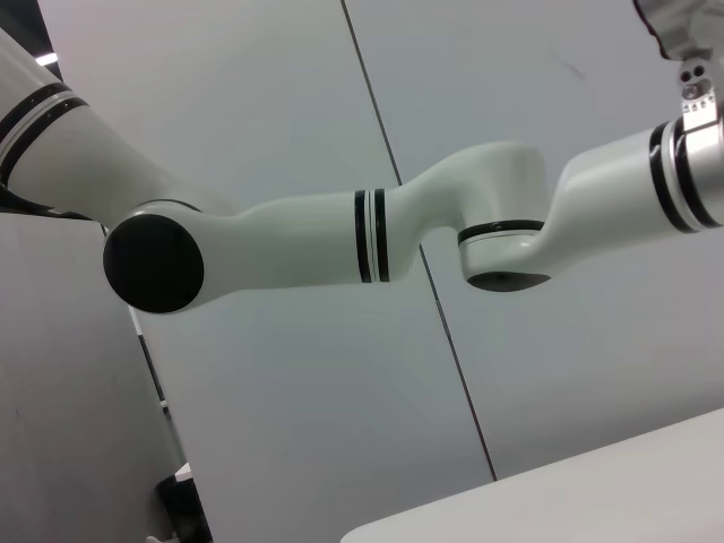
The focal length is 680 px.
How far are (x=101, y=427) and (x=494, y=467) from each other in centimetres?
270.7

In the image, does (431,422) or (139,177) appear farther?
(431,422)

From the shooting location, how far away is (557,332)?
0.836 metres

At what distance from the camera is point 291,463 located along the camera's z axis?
0.883 meters

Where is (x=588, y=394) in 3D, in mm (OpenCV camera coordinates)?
(263, 146, 828)

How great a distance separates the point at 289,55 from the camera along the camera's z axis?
87.3cm

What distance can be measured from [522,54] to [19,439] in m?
2.524

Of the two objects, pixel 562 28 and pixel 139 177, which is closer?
pixel 139 177

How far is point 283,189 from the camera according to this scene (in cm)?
87.4

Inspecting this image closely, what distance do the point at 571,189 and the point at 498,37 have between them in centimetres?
49.7

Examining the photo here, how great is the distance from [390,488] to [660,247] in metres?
0.442

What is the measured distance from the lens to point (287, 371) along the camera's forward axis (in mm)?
882

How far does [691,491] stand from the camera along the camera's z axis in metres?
0.579

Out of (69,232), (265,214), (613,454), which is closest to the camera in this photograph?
(265,214)

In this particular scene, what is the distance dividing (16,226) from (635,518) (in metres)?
3.115

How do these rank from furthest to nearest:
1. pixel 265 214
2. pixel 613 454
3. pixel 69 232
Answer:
pixel 69 232, pixel 613 454, pixel 265 214

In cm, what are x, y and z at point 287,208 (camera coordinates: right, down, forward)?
(-5.6, -4.4, 47.2)

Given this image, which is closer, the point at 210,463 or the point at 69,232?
the point at 210,463

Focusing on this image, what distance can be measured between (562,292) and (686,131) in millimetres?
473

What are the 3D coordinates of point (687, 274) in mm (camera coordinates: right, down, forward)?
(376, 1, 818)

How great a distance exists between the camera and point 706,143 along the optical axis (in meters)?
0.371

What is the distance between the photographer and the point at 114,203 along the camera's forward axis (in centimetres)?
50.3

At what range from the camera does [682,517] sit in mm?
539
